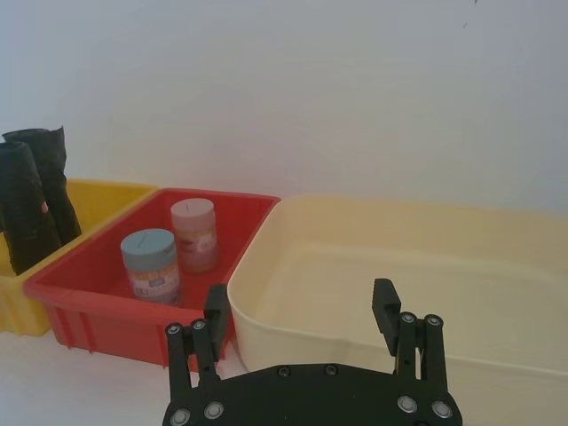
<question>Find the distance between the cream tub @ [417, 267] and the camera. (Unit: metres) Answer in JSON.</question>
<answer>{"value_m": 0.43}</answer>
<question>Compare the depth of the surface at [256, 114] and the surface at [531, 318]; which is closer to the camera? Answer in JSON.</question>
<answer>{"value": "surface at [531, 318]"}</answer>
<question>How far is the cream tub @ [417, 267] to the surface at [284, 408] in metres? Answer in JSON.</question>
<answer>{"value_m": 0.37}</answer>
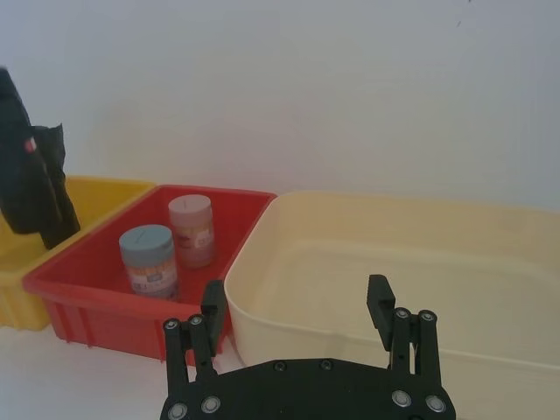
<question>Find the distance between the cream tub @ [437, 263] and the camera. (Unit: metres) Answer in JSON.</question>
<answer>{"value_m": 0.43}</answer>
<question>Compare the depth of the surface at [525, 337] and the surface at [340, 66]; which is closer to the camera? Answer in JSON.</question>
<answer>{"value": "surface at [525, 337]"}</answer>
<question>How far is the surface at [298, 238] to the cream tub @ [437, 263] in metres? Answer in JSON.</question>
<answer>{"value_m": 0.18}</answer>
